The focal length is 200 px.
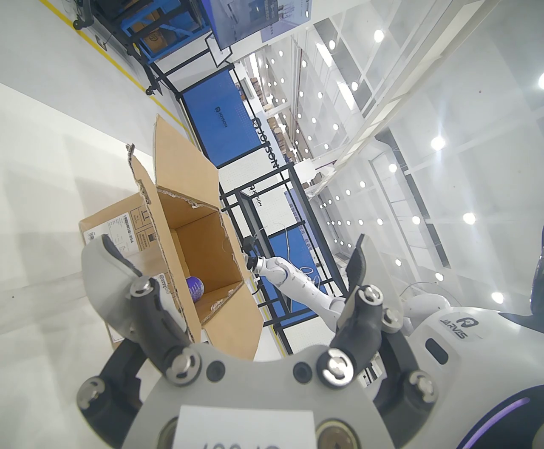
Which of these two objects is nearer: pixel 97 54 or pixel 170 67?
pixel 97 54

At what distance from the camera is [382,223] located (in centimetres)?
549.8

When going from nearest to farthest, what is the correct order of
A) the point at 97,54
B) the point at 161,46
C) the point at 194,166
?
the point at 194,166, the point at 97,54, the point at 161,46

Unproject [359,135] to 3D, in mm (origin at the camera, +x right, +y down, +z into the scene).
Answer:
(2290, -2127, 4601)

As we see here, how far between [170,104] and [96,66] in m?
1.501

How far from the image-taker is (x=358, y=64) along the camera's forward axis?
403.8cm

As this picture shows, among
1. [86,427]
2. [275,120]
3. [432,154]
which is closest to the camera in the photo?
[86,427]

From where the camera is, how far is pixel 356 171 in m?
5.658

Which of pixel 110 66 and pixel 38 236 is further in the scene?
pixel 110 66

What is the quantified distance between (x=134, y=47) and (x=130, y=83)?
1.579ft

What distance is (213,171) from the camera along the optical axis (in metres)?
0.589

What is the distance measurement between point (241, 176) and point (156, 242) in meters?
3.208

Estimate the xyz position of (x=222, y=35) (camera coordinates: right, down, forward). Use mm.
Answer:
(-423, -2206, 2205)

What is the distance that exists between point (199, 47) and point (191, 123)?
109.0 centimetres

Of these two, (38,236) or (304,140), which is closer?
(38,236)

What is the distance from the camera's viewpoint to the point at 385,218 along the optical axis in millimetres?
5390

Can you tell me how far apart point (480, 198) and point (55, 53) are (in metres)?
6.005

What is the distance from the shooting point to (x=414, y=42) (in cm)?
313.4

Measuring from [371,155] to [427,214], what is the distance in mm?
1930

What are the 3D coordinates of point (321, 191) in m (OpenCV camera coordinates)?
(1.891, -1.126, 6.244)

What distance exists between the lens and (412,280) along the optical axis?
5175 mm

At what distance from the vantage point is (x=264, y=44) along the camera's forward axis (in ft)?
10.244

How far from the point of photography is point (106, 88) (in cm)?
165.1
